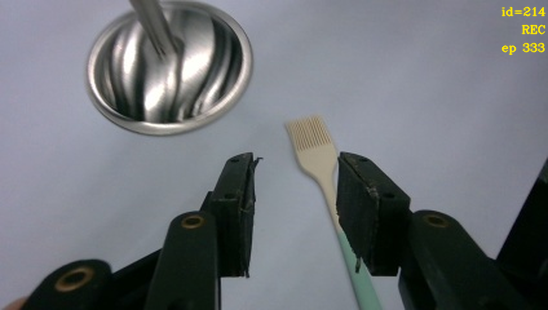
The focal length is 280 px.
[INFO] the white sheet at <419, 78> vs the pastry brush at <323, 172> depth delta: 4 cm.
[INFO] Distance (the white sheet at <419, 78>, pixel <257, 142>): 16 cm.
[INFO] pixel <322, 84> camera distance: 24 cm.
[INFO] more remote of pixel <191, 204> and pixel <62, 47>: Pixel <62, 47>.
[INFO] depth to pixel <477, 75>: 25 cm.
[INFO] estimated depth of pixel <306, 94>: 24 cm.
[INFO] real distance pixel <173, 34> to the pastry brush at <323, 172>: 17 cm.
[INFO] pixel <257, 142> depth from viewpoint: 22 cm.
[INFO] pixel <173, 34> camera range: 24 cm.
